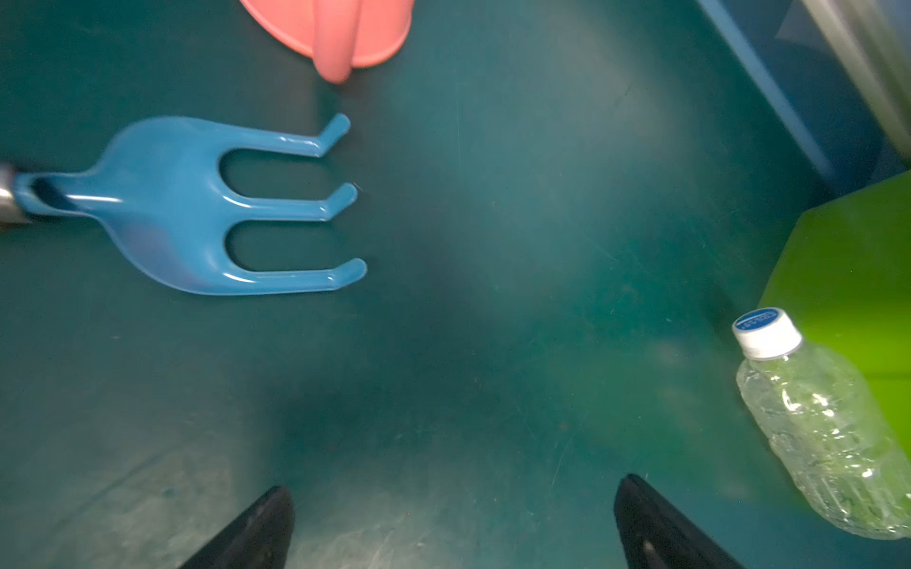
Question: Tell me whether the jaws would still fall short of the blue hand rake at pixel (197, 206) once pushed 180 mm along their axis. Reply YES or NO.
Answer: NO

Question: Say the move that gets the fingers lined up with the blue hand rake at pixel (197, 206). Answer in mm. A rough figure will do. Use signs: + is left and down.
Answer: [100, -66]

